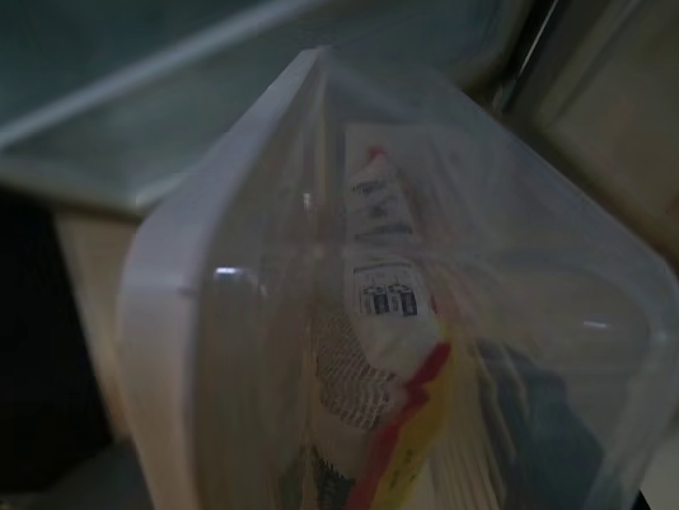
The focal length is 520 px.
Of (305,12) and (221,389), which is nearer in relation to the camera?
(221,389)

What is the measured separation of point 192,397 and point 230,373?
0.044 ft

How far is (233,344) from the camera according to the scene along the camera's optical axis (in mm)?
81

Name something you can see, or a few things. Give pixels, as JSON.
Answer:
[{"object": "clear plastic box", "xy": [238, 391]}, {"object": "packet", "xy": [385, 401]}]

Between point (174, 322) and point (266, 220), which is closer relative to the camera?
point (174, 322)

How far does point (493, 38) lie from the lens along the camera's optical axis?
1.860ft

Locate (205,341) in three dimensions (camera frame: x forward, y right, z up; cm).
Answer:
(6.8, -1.8, -1.2)

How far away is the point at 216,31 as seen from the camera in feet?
1.288

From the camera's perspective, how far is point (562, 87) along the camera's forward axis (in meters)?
0.578

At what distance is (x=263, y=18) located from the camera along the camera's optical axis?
39.3cm

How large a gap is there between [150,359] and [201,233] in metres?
0.021

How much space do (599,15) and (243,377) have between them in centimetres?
52.9

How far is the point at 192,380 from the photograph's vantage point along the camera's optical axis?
0.064 m

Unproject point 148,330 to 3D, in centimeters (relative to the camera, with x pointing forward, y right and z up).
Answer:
(6.6, -2.5, -1.0)

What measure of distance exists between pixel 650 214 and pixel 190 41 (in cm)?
52.2

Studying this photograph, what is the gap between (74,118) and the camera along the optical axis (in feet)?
1.423

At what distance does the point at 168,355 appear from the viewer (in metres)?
0.065
